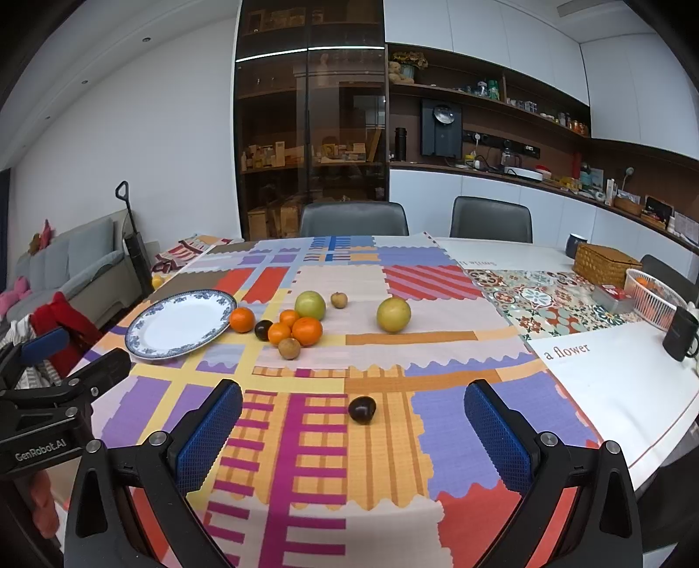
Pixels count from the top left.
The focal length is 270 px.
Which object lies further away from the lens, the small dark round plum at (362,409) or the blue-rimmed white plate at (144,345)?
blue-rimmed white plate
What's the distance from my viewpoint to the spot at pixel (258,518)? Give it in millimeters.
154
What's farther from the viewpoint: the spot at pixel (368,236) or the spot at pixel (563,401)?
spot at pixel (368,236)
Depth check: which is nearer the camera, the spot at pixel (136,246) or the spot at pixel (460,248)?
spot at pixel (460,248)
